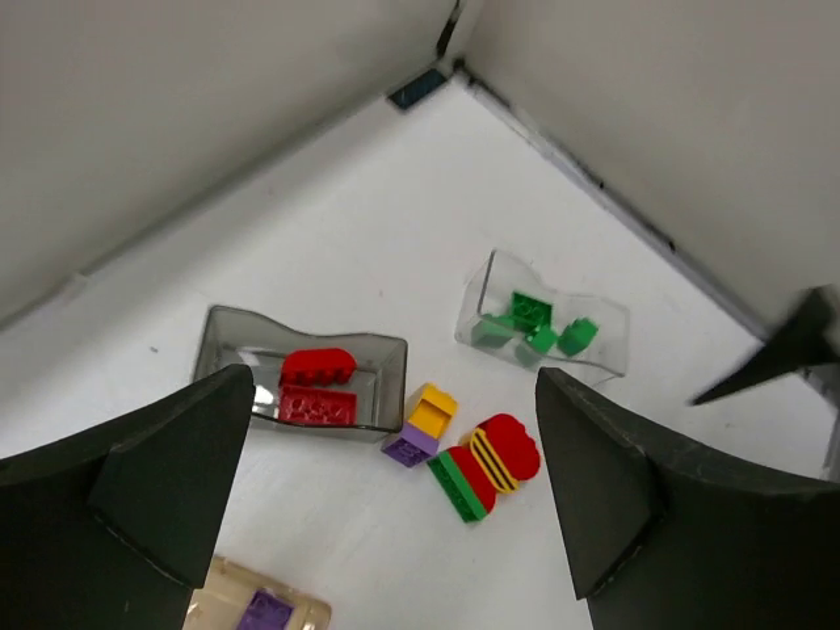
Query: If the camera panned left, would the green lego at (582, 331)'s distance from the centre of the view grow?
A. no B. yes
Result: B.
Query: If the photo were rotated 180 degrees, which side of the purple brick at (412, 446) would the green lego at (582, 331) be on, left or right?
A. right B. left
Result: B.
